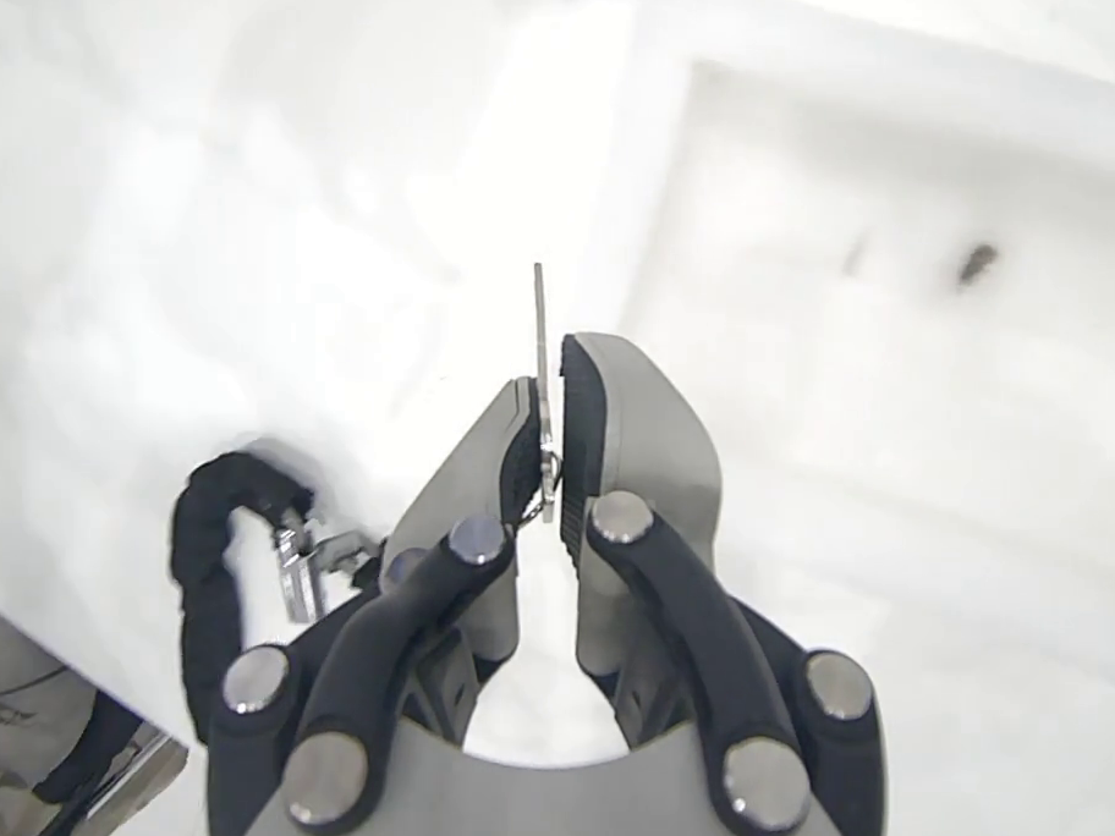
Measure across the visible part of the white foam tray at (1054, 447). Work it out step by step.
True size ≈ 20.1 cm
Opposite edges: (863, 589), (1047, 68)
Size in the image = √((1047 − 863)² + (589 − 68)²) = 553 px
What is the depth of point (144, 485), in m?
0.329
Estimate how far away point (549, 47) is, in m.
0.206
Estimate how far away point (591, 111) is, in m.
0.210
